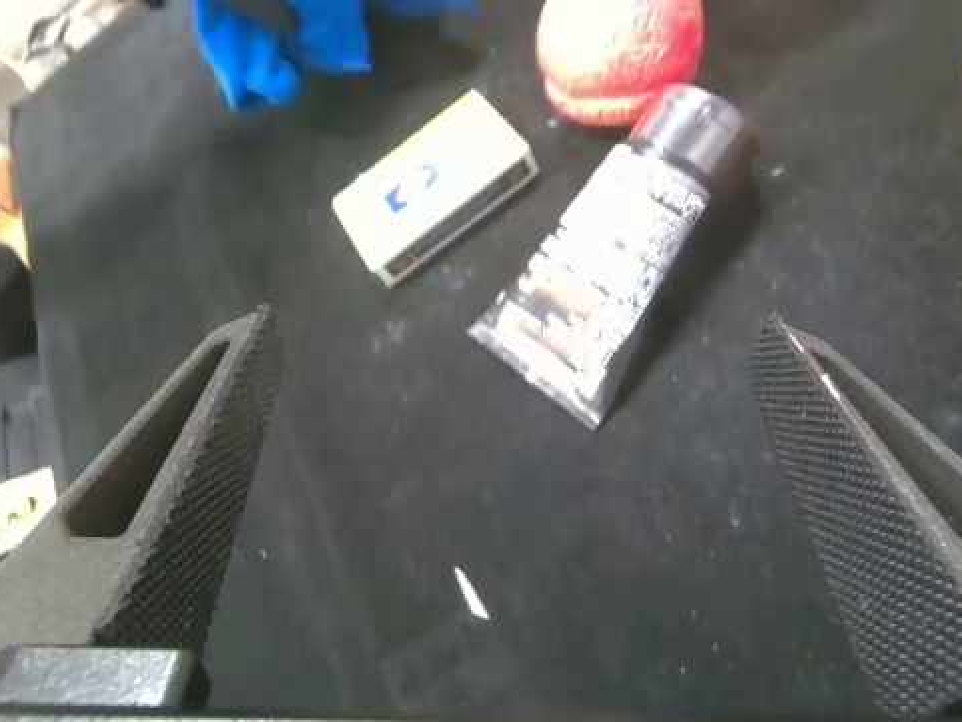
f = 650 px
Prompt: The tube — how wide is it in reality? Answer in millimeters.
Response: 53 millimetres

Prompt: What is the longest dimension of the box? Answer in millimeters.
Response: 98 millimetres

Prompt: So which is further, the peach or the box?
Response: the box

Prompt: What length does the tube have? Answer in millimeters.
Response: 129 millimetres

